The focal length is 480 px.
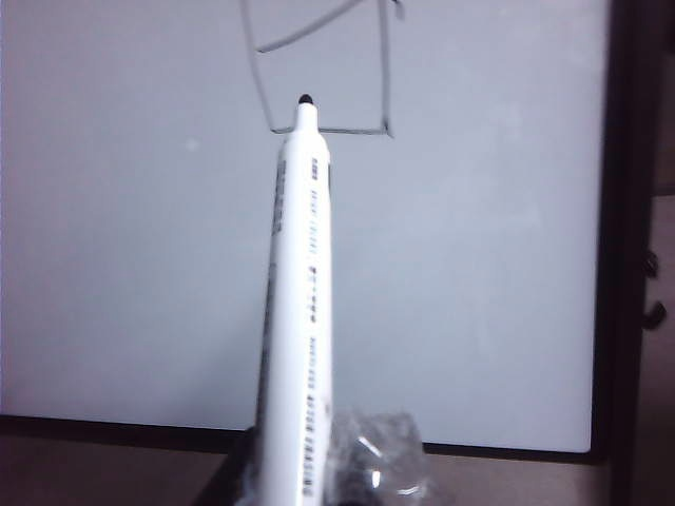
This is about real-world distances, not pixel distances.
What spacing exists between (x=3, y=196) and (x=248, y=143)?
33.8cm

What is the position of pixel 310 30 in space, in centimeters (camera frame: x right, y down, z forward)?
(-2.8, -19.0, 41.3)

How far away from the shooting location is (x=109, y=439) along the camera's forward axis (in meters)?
0.714

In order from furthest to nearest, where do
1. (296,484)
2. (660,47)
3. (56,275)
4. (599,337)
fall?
(56,275) → (599,337) → (660,47) → (296,484)

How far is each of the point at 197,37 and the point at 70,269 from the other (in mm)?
346

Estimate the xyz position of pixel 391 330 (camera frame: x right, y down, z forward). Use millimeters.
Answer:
(53, 87, 525)

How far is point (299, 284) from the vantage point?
0.109m

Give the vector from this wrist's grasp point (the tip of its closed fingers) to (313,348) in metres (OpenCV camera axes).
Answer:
(0.003, -0.017, 0.004)

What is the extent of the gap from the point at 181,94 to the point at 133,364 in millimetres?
380

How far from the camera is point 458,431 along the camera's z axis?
0.563 m

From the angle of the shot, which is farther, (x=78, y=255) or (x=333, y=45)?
(x=78, y=255)

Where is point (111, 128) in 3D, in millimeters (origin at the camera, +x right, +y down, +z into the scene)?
(-242, -129, 503)

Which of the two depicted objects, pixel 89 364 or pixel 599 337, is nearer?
pixel 599 337

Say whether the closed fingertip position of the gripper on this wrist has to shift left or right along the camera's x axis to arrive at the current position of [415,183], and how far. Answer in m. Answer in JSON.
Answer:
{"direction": "right", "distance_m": 0.076}

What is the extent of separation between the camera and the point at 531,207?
1.411 ft

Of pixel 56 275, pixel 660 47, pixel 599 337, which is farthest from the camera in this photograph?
pixel 56 275

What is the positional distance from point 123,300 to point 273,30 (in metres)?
0.383

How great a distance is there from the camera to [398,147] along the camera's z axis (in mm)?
437

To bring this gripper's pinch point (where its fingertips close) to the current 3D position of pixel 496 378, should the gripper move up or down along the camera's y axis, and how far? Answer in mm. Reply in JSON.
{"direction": "down", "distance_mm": 100}

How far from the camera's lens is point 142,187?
52.5 centimetres

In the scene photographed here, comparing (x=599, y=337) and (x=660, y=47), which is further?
(x=599, y=337)

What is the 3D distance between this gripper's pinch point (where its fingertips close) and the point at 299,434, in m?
0.011

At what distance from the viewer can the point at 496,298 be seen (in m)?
0.477

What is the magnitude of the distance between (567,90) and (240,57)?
11.07 inches

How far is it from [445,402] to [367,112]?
0.334m

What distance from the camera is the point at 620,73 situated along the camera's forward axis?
1.213ft

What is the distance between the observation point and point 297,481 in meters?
0.080
